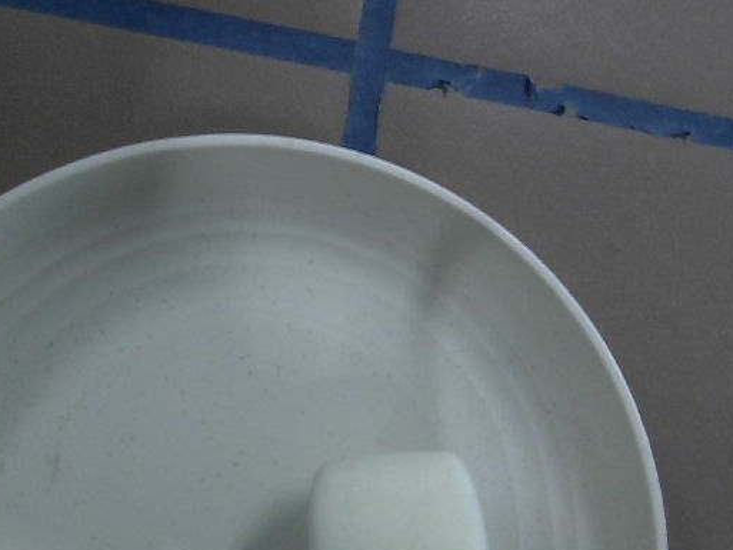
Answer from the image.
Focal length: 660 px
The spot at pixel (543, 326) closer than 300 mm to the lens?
yes
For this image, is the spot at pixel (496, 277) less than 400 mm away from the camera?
yes
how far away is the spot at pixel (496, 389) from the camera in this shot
about 177 mm
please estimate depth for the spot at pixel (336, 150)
about 160 mm
